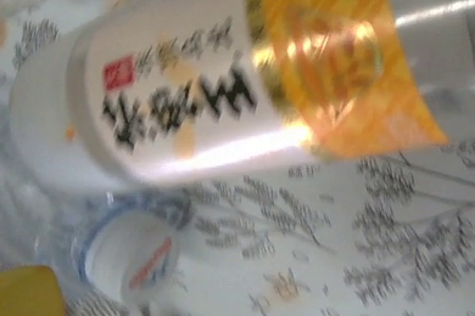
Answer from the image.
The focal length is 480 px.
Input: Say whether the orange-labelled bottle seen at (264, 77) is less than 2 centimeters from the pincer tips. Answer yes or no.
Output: no
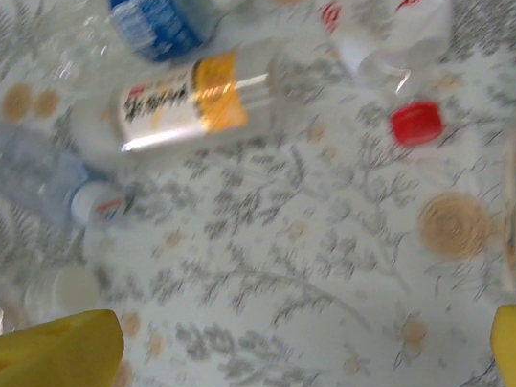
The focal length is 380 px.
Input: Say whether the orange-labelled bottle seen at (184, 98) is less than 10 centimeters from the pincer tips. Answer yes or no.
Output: no
